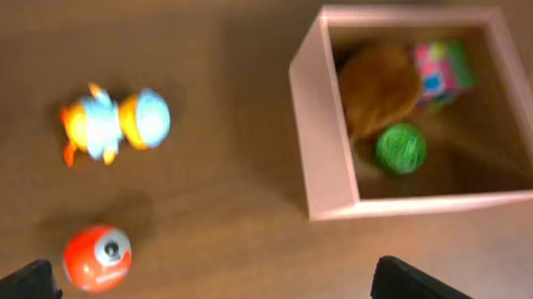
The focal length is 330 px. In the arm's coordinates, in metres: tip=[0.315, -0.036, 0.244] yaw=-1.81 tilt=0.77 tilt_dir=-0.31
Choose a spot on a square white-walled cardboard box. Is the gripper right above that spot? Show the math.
Square white-walled cardboard box: at (482, 169)
Where the gripper would land: (199, 269)
Gap right in the picture ~ 0.305 m
Gap up in the picture ~ 0.105 m
Picture right, in the arm's axes = (cos(yaw), sin(yaw)) = (cos(-1.81), sin(-1.81)) = (-0.237, -0.972)
Picture up, in the arm's axes = (-sin(yaw), cos(yaw)) = (0.972, -0.237)
Move = gap right * picture right + gap up * picture up = 0.305 * (-0.237, -0.972) + 0.105 * (0.972, -0.237) = (0.030, -0.321) m
Goal = tip + move = (0.315, -0.036) + (0.030, -0.321) = (0.345, -0.357) m
Distance to move = sqrt(0.030**2 + (-0.321)**2) = 0.322 m
Lined up (within 0.02 m)? 0.322 >= 0.02, so no
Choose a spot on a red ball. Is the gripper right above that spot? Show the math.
Red ball: at (97, 251)
Where the gripper would land: (199, 269)
Gap right in the picture ~ -0.087 m
Gap up in the picture ~ 0.014 m
Picture right, in the arm's axes = (cos(yaw), sin(yaw)) = (cos(-1.81), sin(-1.81)) = (-0.237, -0.972)
Picture up, in the arm's axes = (-sin(yaw), cos(yaw)) = (0.972, -0.237)
Move = gap right * picture right + gap up * picture up = -0.087 * (-0.237, -0.972) + 0.014 * (0.972, -0.237) = (0.034, 0.081) m
Goal = tip + move = (0.315, -0.036) + (0.034, 0.081) = (0.349, 0.045) m
Distance to move = sqrt(0.034**2 + 0.081**2) = 0.088 m
Lined up (within 0.02 m)? 0.088 >= 0.02, so no
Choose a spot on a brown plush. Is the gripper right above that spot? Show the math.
Brown plush: at (379, 82)
Where the gripper would land: (199, 269)
Gap right in the picture ~ 0.176 m
Gap up in the picture ~ 0.182 m
Picture right, in the arm's axes = (cos(yaw), sin(yaw)) = (cos(-1.81), sin(-1.81)) = (-0.237, -0.972)
Picture up, in the arm's axes = (-sin(yaw), cos(yaw)) = (0.972, -0.237)
Move = gap right * picture right + gap up * picture up = 0.176 * (-0.237, -0.972) + 0.182 * (0.972, -0.237) = (0.135, -0.214) m
Goal = tip + move = (0.315, -0.036) + (0.135, -0.214) = (0.450, -0.250) m
Distance to move = sqrt(0.135**2 + (-0.214)**2) = 0.253 m
Lined up (within 0.02 m)? 0.253 >= 0.02, so no
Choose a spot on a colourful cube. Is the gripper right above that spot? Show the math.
Colourful cube: at (448, 81)
Where the gripper would land: (199, 269)
Gap right in the picture ~ 0.265 m
Gap up in the picture ~ 0.196 m
Picture right, in the arm's axes = (cos(yaw), sin(yaw)) = (cos(-1.81), sin(-1.81)) = (-0.237, -0.972)
Picture up, in the arm's axes = (-sin(yaw), cos(yaw)) = (0.972, -0.237)
Move = gap right * picture right + gap up * picture up = 0.265 * (-0.237, -0.972) + 0.196 * (0.972, -0.237) = (0.128, -0.304) m
Goal = tip + move = (0.315, -0.036) + (0.128, -0.304) = (0.443, -0.340) m
Distance to move = sqrt(0.128**2 + (-0.304)**2) = 0.330 m
Lined up (within 0.02 m)? 0.330 >= 0.02, so no
